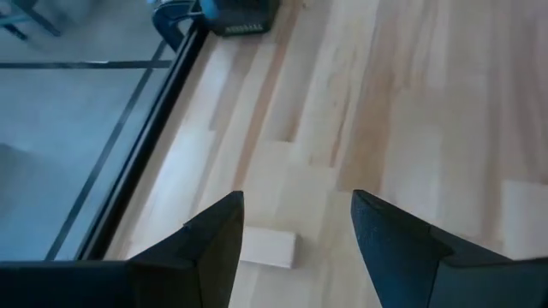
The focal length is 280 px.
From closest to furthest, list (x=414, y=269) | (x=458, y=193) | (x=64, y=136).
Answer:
1. (x=414, y=269)
2. (x=458, y=193)
3. (x=64, y=136)

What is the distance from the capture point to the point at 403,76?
0.283m

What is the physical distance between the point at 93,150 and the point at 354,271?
1.931 meters

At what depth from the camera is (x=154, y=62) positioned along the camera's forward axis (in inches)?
76.10

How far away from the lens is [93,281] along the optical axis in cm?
3.5

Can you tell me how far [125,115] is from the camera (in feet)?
5.846

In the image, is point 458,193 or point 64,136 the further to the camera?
point 64,136

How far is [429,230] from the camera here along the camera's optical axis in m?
0.072

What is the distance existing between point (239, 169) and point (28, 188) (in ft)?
6.991

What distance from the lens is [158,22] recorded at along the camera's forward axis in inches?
16.91

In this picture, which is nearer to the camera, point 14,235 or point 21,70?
point 14,235

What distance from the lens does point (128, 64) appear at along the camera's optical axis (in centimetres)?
201.8

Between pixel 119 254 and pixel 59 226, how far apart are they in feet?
5.362

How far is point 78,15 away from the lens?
2.639 metres

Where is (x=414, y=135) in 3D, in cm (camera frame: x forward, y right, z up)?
(25.3, 12.7, 1.9)

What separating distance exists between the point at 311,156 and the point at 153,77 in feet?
6.166

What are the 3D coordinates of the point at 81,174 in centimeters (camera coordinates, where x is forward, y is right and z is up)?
(166.2, -117.4, -10.5)

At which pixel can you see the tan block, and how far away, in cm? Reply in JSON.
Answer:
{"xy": [267, 248], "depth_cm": 24.4}
